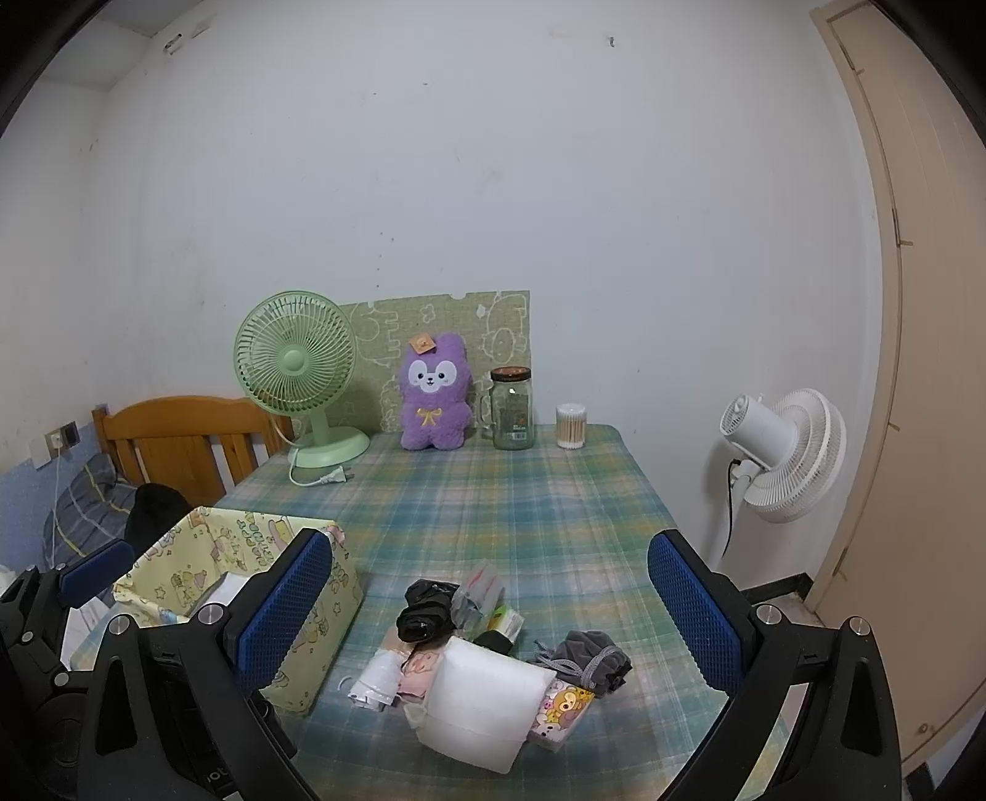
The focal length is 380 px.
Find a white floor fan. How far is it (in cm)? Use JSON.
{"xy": [792, 446], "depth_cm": 56.3}
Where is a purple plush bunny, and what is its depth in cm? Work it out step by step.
Pixel: (432, 379)
Edges: (432, 350), (439, 448)
Apparent size = √((439 − 432)² + (448 − 350)²) = 98 px
Real size ≈ 18.4 cm
Distance from the camera = focal length × real size ÷ apparent size = 380 × 18.4 ÷ 98 = 71.3 cm
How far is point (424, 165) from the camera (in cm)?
61.9
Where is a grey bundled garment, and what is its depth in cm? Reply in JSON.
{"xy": [586, 660], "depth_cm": 23.5}
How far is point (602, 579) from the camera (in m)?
0.359
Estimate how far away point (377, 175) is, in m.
0.625
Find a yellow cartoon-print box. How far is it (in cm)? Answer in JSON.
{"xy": [210, 543], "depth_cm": 32.7}
